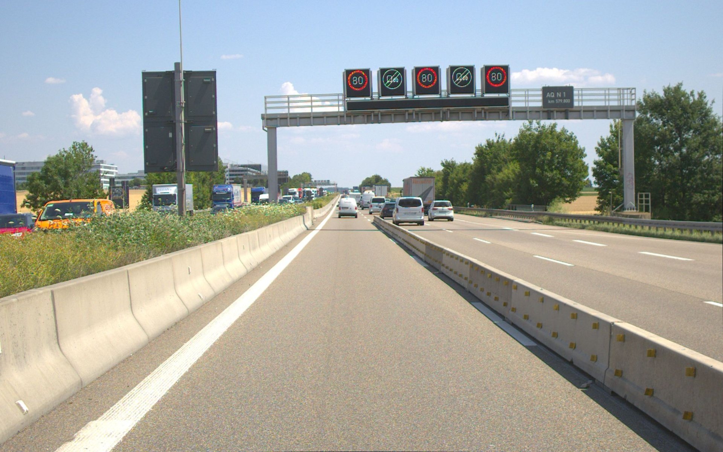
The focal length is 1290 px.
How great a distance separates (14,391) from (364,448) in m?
2.41

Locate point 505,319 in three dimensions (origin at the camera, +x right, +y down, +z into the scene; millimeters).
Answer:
(1949, 1295, 17146)

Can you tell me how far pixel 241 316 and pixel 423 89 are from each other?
179 ft

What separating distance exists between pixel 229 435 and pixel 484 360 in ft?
15.2

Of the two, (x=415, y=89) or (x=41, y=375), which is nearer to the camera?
(x=41, y=375)

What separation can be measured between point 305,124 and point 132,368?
2369 inches

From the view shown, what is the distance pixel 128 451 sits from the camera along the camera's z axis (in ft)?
26.2

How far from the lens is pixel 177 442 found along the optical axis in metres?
8.25

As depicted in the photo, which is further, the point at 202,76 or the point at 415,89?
the point at 415,89

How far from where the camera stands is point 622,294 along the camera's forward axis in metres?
22.0

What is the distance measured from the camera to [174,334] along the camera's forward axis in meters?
14.8

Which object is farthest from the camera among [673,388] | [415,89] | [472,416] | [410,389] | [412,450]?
[415,89]

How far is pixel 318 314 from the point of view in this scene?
17.7 m

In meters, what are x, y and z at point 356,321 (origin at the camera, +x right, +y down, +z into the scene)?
(-0.03, 1.29, 16.73)

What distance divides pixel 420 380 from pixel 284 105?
6113 centimetres

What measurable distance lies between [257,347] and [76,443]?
5.43m

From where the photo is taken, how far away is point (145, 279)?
46.9 ft

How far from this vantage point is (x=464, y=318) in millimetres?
17294

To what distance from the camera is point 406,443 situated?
815 centimetres

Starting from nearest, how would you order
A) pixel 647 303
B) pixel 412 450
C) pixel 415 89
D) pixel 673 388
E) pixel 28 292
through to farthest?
pixel 412 450 → pixel 673 388 → pixel 28 292 → pixel 647 303 → pixel 415 89

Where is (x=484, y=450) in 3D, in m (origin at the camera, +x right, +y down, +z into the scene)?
(0.79, 1.43, 8.11)

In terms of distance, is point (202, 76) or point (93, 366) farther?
point (202, 76)

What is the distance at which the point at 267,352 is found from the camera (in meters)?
13.2
